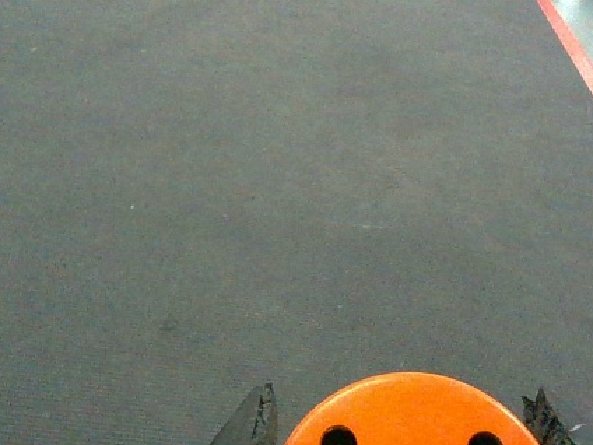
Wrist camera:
<question>How far back from the lens is the point at (168,41)?</question>
<answer>621 mm</answer>
<question>Give me the depth of the point at (543,302).</question>
<answer>371 mm</answer>
<question>Between the point at (550,7) and the point at (200,419), which is nearer the lens?</question>
<answer>the point at (200,419)</answer>
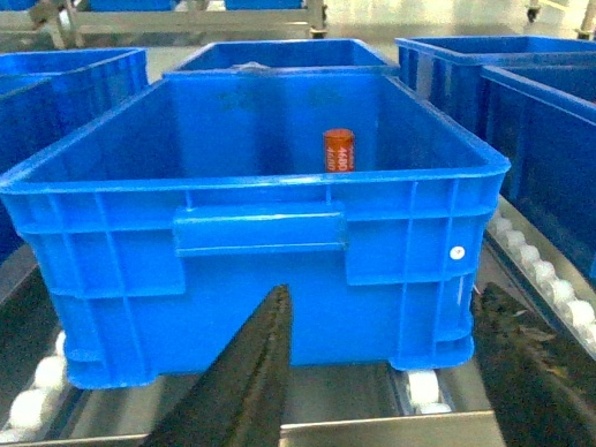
<question>How far back from the lens is the point at (532,391)?</question>
<answer>75 mm</answer>
<question>Give me the depth of the point at (570,418).</question>
<answer>64 mm</answer>
<question>Between the point at (344,191) and the point at (507,101), which is nearer the lens?</question>
<answer>the point at (344,191)</answer>
